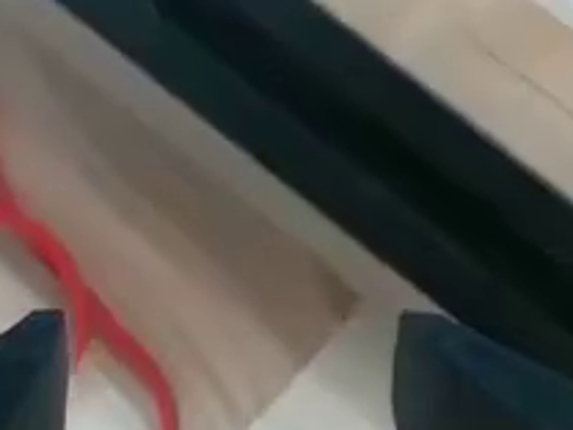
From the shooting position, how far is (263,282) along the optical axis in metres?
0.134

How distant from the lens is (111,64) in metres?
0.131

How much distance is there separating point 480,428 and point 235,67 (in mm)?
52

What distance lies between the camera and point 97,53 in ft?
0.430

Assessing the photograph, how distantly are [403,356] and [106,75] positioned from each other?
6.0 centimetres

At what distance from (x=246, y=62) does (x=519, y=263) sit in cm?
4.1

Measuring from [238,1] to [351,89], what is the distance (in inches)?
0.70

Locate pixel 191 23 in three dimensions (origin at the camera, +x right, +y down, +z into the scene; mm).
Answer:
(-12, -24, 111)

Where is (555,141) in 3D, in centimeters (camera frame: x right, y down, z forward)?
(3.5, -1.0, 12.6)

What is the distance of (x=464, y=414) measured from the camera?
0.295 feet

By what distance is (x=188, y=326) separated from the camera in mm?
135

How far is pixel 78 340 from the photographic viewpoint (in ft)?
0.449

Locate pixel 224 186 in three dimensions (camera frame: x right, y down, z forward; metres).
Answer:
(-0.010, -0.004, 0.132)

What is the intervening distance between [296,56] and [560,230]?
38 mm

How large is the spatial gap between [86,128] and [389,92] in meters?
0.047

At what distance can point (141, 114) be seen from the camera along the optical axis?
5.17 inches

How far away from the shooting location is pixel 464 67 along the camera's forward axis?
0.410ft

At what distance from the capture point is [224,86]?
113 millimetres
